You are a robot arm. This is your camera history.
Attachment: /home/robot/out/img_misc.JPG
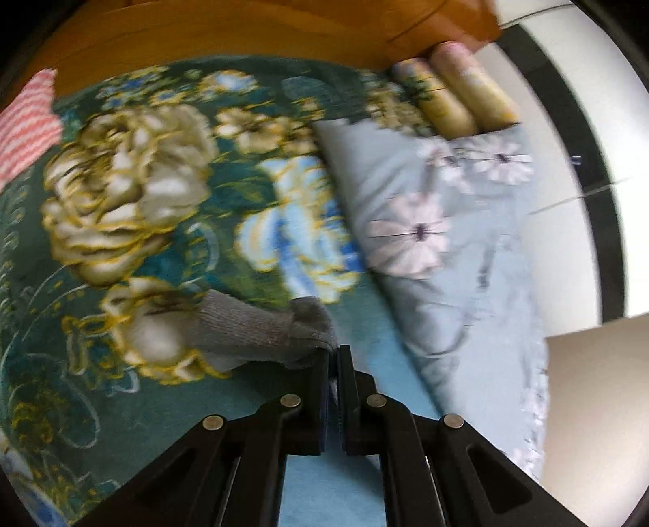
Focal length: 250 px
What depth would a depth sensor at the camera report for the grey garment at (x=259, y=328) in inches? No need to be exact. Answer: 5in
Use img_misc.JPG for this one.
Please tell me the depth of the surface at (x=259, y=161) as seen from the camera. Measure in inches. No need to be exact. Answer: 11in
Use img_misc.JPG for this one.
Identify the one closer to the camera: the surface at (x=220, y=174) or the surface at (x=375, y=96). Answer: The surface at (x=220, y=174)
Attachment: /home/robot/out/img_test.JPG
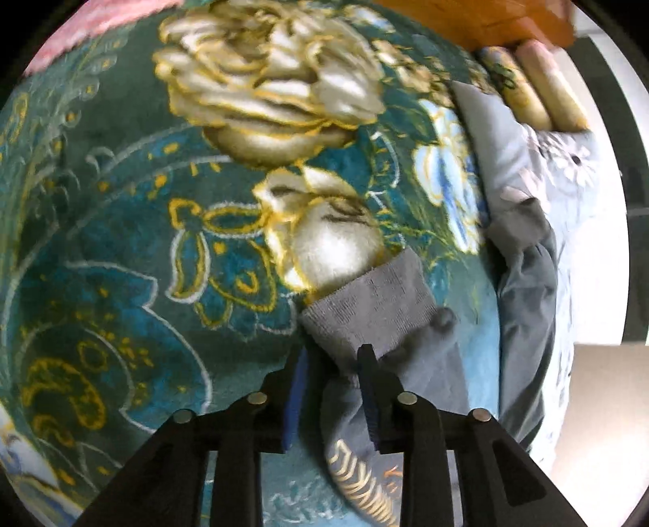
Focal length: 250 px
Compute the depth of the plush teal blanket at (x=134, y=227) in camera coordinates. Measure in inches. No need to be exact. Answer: 4in
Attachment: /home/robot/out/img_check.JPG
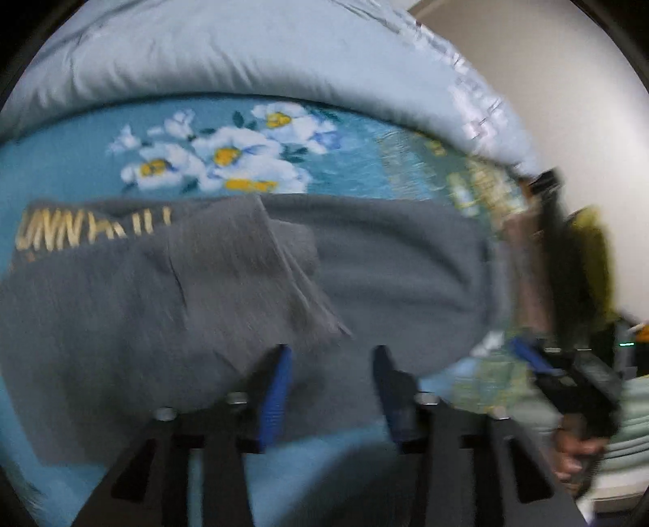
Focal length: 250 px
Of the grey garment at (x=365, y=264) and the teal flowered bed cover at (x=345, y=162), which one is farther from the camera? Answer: The teal flowered bed cover
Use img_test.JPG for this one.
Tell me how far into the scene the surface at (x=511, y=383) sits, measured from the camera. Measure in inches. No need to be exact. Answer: 13in
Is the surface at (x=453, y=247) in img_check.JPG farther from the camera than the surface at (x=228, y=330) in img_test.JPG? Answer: Yes
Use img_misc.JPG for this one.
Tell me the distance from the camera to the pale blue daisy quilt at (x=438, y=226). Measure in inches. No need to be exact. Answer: 15in
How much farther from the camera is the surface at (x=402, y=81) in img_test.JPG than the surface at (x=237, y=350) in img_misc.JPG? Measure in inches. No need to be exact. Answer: 4in
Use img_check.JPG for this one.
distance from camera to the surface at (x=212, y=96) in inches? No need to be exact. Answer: 7in
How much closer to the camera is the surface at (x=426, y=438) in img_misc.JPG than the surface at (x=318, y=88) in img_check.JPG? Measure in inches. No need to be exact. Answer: 6in
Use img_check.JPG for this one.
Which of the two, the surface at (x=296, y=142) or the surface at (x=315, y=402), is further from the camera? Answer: The surface at (x=296, y=142)
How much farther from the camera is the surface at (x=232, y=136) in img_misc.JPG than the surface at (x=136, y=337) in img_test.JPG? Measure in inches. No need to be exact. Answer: 7in
